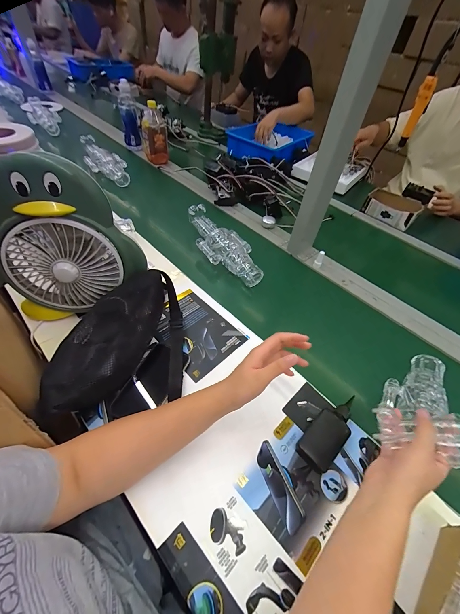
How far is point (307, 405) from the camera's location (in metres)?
0.47

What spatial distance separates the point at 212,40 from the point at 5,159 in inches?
43.24

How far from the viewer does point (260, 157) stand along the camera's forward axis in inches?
42.76

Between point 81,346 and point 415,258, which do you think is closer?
point 81,346

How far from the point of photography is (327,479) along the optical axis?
1.304 ft

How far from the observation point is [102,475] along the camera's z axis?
1.066 feet

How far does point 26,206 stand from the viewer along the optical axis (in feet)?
1.26

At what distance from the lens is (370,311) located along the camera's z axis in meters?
0.82

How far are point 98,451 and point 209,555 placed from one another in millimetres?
196

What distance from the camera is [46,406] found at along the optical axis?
36.5 cm

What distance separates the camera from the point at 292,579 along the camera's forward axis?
326mm

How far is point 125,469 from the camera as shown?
333 mm

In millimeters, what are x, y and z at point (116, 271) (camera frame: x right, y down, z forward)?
(-215, -67, 490)

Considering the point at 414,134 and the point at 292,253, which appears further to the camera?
the point at 414,134

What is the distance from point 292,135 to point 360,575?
5.202 ft

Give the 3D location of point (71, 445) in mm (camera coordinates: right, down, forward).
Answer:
(-204, 179, 335)

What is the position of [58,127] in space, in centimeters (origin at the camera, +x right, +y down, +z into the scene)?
(-85.1, -88.7, 128.4)

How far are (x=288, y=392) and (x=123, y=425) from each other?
0.28 m

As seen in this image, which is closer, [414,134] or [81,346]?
[81,346]

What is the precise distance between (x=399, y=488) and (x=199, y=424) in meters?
0.25

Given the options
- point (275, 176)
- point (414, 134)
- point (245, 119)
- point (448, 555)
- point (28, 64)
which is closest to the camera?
point (448, 555)

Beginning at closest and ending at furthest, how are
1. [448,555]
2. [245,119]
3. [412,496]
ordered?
1. [412,496]
2. [448,555]
3. [245,119]

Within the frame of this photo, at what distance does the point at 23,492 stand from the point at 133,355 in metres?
0.22
